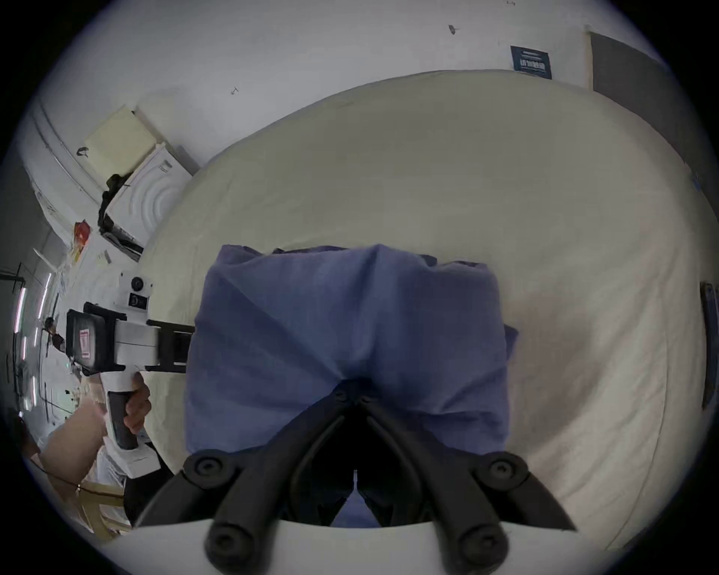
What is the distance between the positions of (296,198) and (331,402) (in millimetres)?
227

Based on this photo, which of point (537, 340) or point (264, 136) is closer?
point (537, 340)

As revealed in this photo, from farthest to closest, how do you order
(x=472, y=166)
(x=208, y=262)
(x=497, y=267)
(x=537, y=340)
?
(x=208, y=262)
(x=472, y=166)
(x=497, y=267)
(x=537, y=340)

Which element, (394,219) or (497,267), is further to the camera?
(394,219)

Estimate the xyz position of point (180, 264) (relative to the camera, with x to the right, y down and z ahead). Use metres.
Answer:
(-0.341, -0.044, 0.309)

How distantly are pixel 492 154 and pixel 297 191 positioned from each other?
23.1 cm

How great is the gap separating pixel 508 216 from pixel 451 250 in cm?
5.7

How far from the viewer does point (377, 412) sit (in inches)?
2.91

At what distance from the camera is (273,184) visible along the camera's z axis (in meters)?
0.284

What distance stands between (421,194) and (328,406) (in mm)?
171

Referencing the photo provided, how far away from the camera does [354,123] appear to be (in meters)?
0.310

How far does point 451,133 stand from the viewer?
203mm

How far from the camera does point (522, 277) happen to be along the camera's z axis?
111mm

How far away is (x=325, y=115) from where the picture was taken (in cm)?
42.7

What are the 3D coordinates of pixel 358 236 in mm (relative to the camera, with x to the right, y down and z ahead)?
(-1, -42, 169)

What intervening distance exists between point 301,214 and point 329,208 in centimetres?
3.5

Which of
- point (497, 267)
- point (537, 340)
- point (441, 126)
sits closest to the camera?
point (537, 340)

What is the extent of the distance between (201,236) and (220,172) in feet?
1.344

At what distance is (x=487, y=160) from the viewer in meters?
0.163

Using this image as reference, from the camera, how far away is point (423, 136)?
0.215 meters

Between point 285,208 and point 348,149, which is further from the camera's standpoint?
point 348,149

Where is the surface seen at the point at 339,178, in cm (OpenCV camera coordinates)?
(-2.3, -12.5, 22.3)

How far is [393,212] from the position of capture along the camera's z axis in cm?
16.8
